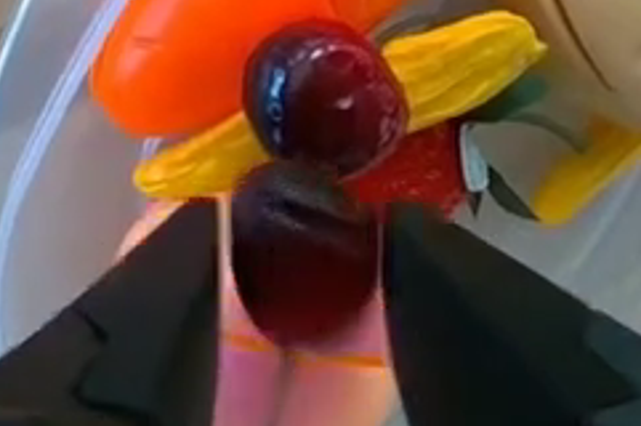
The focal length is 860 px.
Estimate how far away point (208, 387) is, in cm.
8.7
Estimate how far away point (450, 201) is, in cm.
15.7
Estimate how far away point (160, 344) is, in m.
0.067
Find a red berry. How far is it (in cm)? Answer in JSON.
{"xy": [323, 89], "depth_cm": 12.2}
